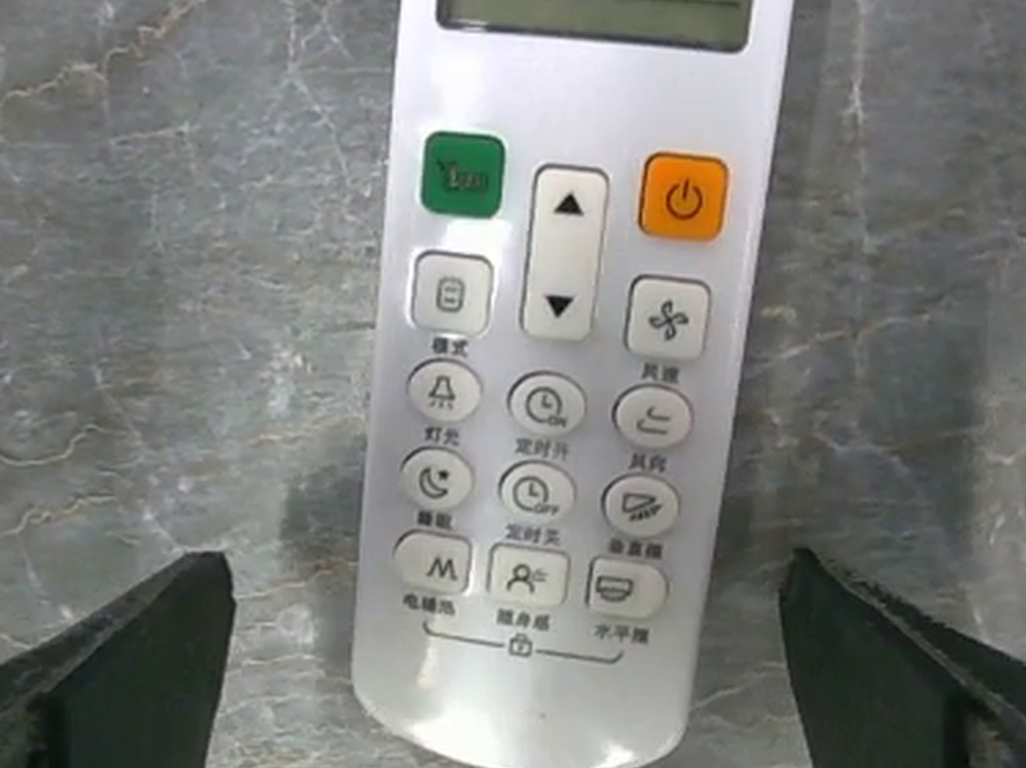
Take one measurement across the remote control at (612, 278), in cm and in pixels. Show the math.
Real span ≈ 4.5 cm
Edges: (381, 258), (750, 290)
Apparent span = √((750 − 381)² + (290 − 258)²) = 370 px
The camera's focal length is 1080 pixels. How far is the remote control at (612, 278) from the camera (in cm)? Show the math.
Depth = focal length × real span ÷ apparent span = 1080 × 4.5 ÷ 370 = 13.1 cm
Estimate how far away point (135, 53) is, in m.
0.156
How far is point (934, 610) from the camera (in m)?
0.151
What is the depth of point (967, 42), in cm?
13.6
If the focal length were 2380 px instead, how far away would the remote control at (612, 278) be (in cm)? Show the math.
Depth = focal length × real span ÷ apparent span = 2380 × 4.5 ÷ 370 = 28.9 cm
